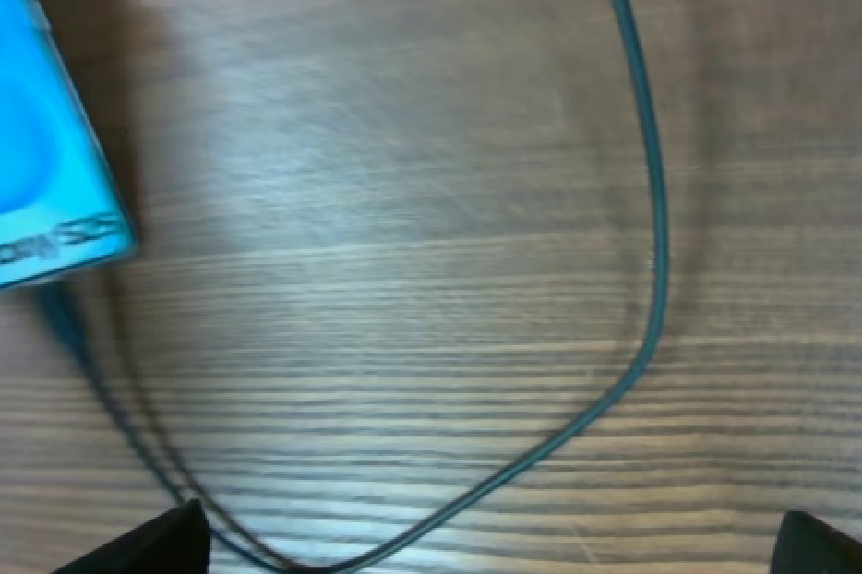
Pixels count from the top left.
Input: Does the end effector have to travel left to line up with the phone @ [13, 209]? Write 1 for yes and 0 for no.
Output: 1
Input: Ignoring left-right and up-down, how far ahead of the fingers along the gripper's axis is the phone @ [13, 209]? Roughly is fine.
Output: 12 cm
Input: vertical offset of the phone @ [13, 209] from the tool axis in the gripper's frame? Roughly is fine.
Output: up 2 cm
